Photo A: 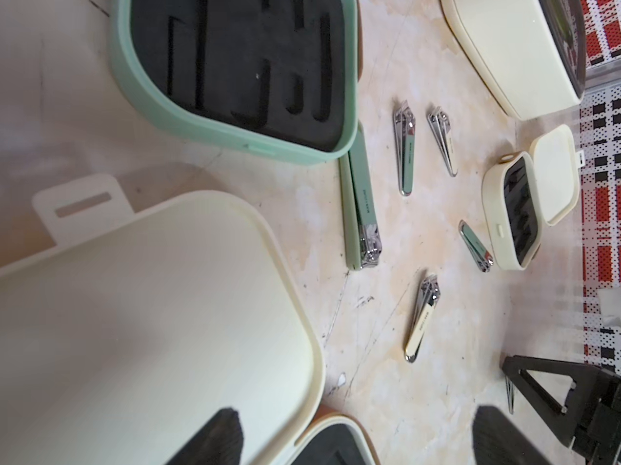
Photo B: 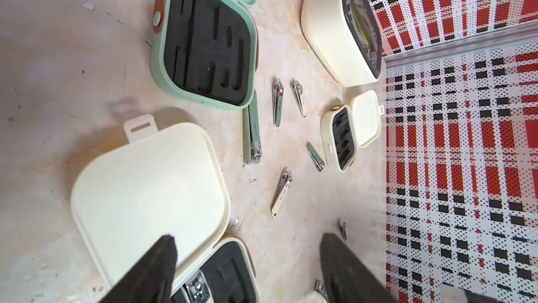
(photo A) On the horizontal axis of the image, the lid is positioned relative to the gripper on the right.
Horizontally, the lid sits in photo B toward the left.
